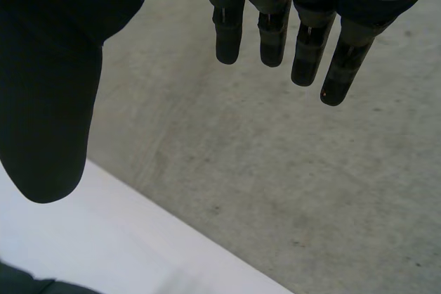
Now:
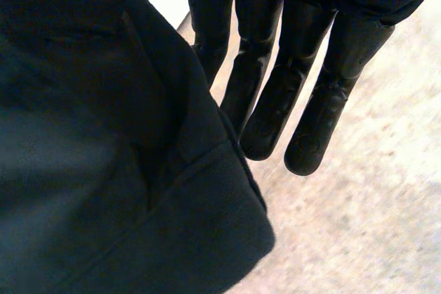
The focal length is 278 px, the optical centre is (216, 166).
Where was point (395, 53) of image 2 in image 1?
out of view
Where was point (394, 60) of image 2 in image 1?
out of view
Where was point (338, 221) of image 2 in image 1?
[276, 88]
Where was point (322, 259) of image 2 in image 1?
[267, 129]
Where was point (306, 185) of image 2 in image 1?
[240, 58]
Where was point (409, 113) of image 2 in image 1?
out of view
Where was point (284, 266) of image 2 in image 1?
[231, 146]
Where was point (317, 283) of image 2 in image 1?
[265, 153]
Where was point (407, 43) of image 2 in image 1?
out of view
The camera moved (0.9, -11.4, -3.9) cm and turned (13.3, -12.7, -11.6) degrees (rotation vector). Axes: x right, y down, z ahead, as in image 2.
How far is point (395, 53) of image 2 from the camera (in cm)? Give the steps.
Match in image 1: out of view, so can't triangulate
Estimated depth ≈ 62.3 cm
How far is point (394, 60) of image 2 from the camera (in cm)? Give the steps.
Match in image 1: out of view, so can't triangulate
Estimated depth ≈ 62.1 cm
